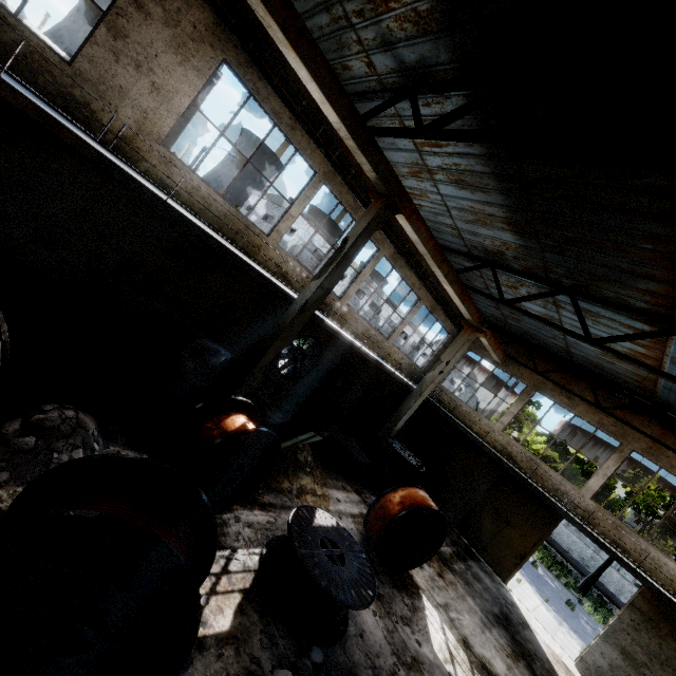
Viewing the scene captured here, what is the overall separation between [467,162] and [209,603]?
10597mm

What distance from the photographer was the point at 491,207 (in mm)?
9727

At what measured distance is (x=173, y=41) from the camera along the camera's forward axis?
25.3ft

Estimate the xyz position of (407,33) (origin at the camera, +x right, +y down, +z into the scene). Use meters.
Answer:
(1.36, -5.99, 6.64)

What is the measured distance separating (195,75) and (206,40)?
77cm

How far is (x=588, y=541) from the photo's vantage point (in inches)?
1196

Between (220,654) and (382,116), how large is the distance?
1182 cm

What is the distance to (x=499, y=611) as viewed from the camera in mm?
11508

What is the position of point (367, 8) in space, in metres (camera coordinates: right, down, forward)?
(0.58, -6.59, 6.77)

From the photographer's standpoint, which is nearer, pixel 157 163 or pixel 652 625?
pixel 157 163

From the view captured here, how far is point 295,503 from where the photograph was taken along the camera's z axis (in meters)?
8.63

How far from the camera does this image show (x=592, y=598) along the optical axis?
80.9 ft

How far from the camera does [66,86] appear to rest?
7148 millimetres

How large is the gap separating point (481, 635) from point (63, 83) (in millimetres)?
16835

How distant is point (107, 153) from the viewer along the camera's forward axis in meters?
6.88

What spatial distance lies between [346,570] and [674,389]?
42.8 feet

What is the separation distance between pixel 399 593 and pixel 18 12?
48.6 ft

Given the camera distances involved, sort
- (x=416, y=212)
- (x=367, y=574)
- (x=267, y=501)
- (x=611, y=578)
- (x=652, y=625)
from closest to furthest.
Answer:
1. (x=367, y=574)
2. (x=267, y=501)
3. (x=416, y=212)
4. (x=652, y=625)
5. (x=611, y=578)

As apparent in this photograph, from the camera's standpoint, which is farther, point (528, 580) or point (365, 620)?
point (528, 580)

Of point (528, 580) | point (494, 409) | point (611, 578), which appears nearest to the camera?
point (528, 580)

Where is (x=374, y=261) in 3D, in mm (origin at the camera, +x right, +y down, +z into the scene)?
(1496, -3144, 13875)

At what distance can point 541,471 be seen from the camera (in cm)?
1485

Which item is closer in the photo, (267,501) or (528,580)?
(267,501)
